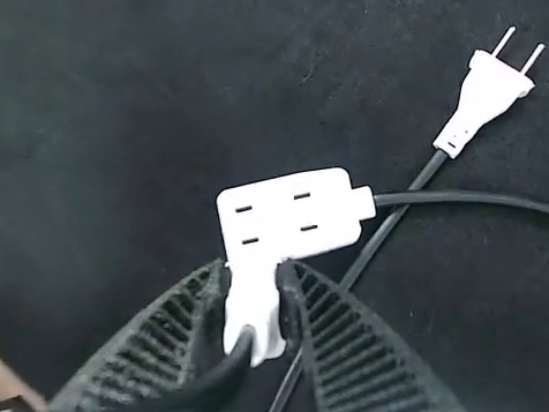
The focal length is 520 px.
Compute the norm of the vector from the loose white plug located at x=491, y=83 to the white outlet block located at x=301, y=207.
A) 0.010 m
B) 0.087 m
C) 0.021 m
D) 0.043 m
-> B)
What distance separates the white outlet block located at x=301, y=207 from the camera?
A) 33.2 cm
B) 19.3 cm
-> B)
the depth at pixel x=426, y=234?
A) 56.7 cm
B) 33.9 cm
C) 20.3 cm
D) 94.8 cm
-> C)
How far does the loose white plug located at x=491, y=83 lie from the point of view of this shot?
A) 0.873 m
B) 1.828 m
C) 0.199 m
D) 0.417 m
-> C)
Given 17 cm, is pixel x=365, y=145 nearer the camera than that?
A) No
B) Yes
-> A)
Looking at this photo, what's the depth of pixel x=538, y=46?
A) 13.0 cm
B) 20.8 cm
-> B)
